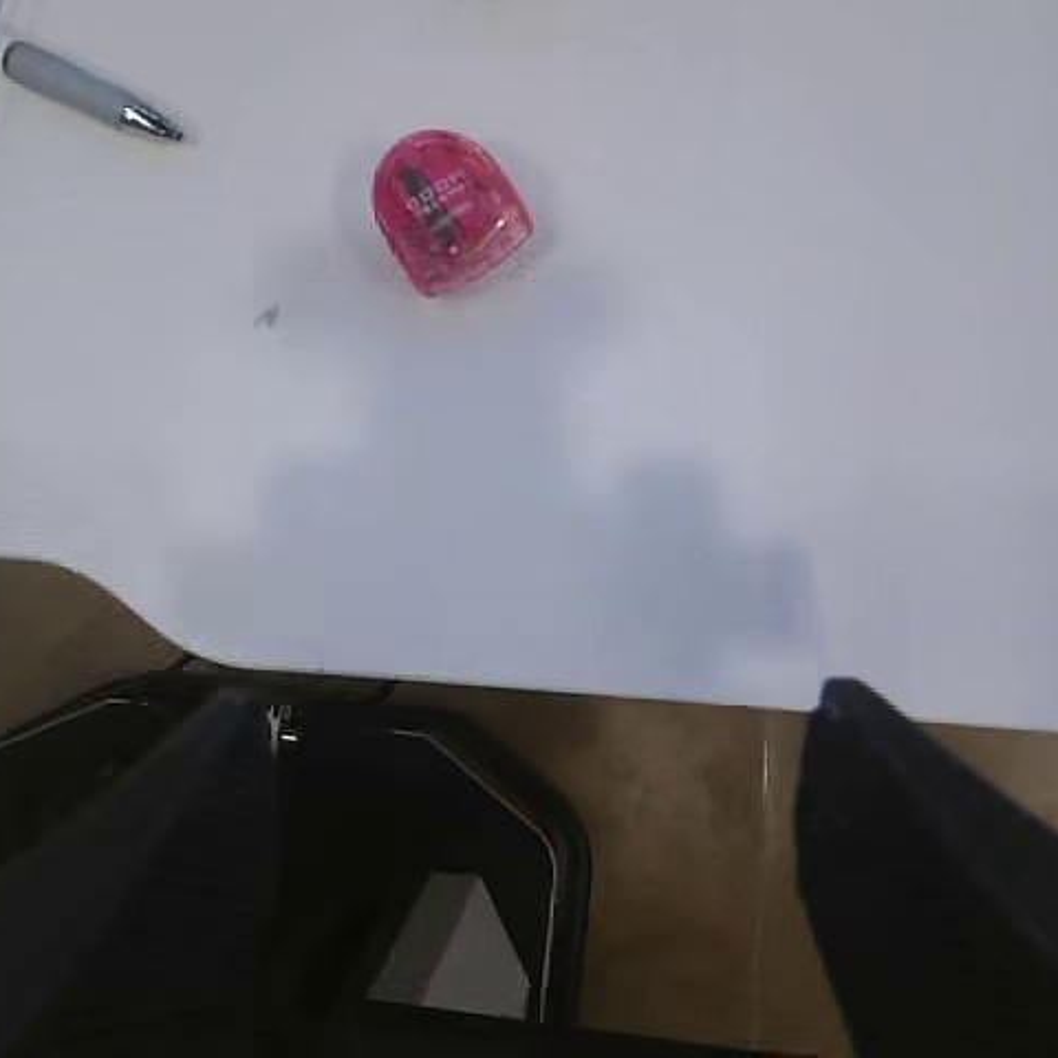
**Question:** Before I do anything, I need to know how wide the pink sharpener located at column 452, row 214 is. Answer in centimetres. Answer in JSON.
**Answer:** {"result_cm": 4}

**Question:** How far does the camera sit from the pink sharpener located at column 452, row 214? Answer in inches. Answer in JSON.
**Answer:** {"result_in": 11}

